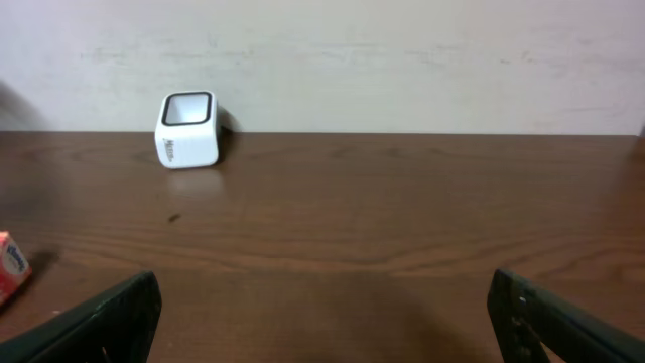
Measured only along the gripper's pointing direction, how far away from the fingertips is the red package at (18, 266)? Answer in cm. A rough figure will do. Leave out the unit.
17

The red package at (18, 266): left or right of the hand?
left

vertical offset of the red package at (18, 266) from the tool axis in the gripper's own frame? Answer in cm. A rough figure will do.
down 13

